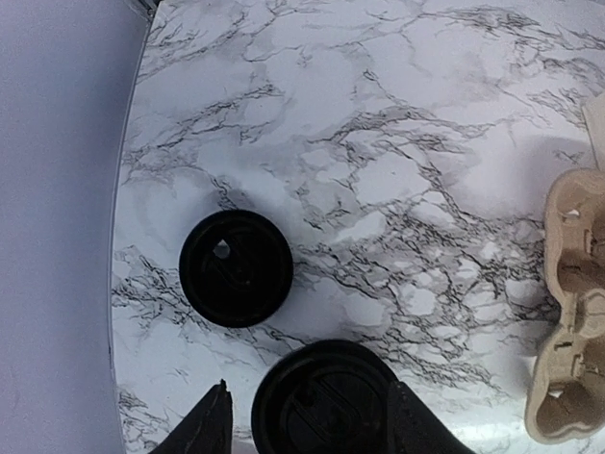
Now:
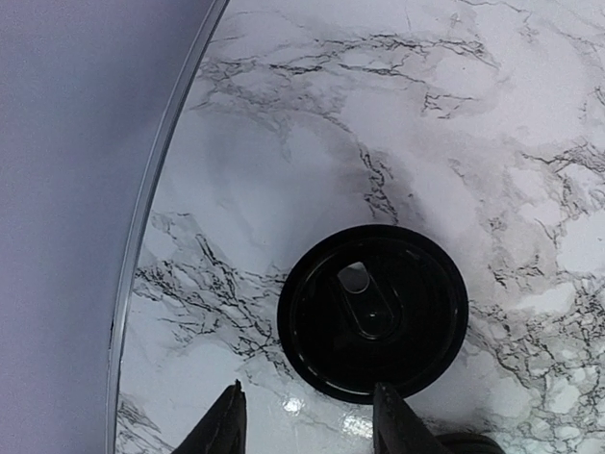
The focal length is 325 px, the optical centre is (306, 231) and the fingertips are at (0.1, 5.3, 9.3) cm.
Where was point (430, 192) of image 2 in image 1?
[254, 188]
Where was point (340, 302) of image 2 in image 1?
[219, 268]
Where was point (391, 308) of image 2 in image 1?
[248, 262]
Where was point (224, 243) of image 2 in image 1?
[154, 256]
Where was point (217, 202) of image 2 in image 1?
[146, 233]
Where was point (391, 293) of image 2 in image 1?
[245, 253]
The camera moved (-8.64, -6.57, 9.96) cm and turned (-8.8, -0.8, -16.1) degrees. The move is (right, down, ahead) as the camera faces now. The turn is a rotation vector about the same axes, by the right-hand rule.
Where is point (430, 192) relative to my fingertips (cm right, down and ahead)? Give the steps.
In image 1: (254, 188)
Lens distortion: small
With the camera's turn undone = (254, 188) rotated by (8.8, 0.8, 16.1) degrees = (278, 124)
Disparity in x = 278 - 430 = -152 px
Pixels from centre = 278 - 306 = -28 px
Depth = (focal length * move right - pixels from centre * move ahead) / disparity = (325 * (-8.64) - (-28) * 9.96) / (-152) = (-2808 - (-278.88)) / (-152) = -2529.12 / (-152) = 16.6 cm
Right of the camera: about 6.7 cm
Down from the camera: about -2.1 cm
Offset = (right, down, depth) - fingertips = (6.7, -2.1, 16.6) - (0.1, 5.3, 9.3) = (6.6, -7.4, 7.3) cm
If I closed now, would that point be between the fingertips? no
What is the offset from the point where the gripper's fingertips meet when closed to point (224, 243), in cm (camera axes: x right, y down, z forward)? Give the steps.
In image 1: (154, 256)
Lens distortion: noticeable, but triangulation still works here
With the camera's turn undone = (154, 256) rotated by (8.8, 0.8, 16.1) degrees = (164, 164)
Disparity in y = 164 - 243 = -79 px
Pixels from centre = 164 - 231 = -67 px
Depth = (focal length * move down - pixels from centre * move ahead) / disparity = (325 * (-6.57) - (-67) * 9.96) / (-79) = (-2135.25 - (-667.32)) / (-79) = -1467.93 / (-79) = 18.6 cm
Right of the camera = (x - centre x) * depth / focal length = (224 - 306) * 18.6 / 325 = -4.7 cm
Down from the camera = (y - centre y) * depth / focal length = (243 - 231) * 18.6 / 325 = 0.7 cm
Offset = (right, down, depth) - fingertips = (-4.7, 0.7, 18.6) - (0.1, 5.3, 9.3) = (-4.8, -4.6, 9.3) cm
If I closed now, would that point be between the fingertips? no
